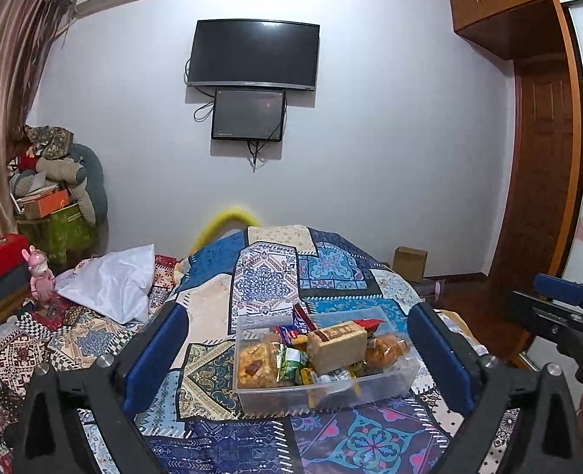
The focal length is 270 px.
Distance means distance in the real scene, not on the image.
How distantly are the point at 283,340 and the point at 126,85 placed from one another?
1725 millimetres

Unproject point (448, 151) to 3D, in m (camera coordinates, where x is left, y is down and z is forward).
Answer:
(-1.108, -0.604, 1.574)

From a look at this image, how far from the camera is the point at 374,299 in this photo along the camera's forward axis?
63.0 centimetres

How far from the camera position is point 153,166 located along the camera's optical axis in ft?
4.641

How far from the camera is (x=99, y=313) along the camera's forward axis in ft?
2.238

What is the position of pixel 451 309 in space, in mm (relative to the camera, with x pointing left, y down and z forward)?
(-1170, 545, 1650)

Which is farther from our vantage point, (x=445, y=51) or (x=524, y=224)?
(x=524, y=224)

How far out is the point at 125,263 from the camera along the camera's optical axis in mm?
879

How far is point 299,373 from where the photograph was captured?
12.59 inches

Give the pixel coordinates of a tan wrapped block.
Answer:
[337, 345]

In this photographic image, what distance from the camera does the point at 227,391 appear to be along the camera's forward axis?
1.145 feet

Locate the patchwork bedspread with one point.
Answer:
(264, 277)

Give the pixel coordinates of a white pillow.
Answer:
(112, 282)

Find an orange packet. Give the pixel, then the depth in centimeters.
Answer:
(255, 366), 31.2 centimeters

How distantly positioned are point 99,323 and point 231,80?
1.303 meters

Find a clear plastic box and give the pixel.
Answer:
[389, 386]

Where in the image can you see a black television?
(252, 55)

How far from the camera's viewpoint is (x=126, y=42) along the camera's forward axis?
1.115 m

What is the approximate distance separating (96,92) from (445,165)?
2458 millimetres

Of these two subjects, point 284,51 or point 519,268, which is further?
point 519,268

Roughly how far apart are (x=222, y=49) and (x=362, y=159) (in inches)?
42.13

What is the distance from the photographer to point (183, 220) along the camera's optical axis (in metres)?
1.545

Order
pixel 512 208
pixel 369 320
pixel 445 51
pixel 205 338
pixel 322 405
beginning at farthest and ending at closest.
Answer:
1. pixel 512 208
2. pixel 445 51
3. pixel 205 338
4. pixel 369 320
5. pixel 322 405
